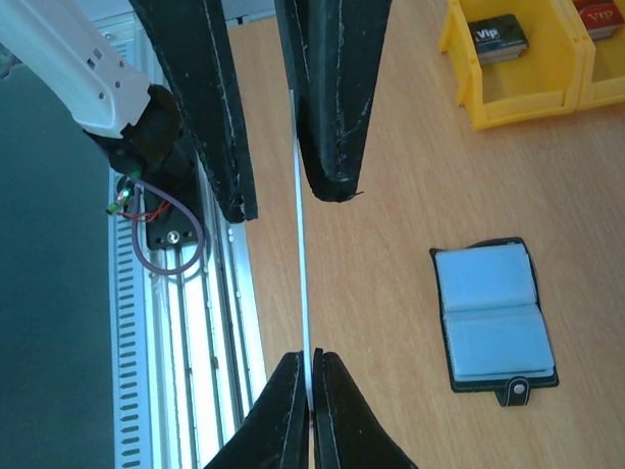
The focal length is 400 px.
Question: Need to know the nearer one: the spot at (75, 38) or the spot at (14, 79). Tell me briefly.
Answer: The spot at (75, 38) sits closer.

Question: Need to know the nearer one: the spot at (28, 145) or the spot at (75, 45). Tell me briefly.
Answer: The spot at (75, 45) sits closer.

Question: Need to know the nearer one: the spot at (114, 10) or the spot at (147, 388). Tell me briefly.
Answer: The spot at (147, 388) sits closer.

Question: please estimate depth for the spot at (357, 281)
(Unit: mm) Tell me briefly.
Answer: The camera is 452 mm from the spot at (357, 281).

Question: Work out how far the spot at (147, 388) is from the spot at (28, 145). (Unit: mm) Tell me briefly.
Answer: Around 394 mm.

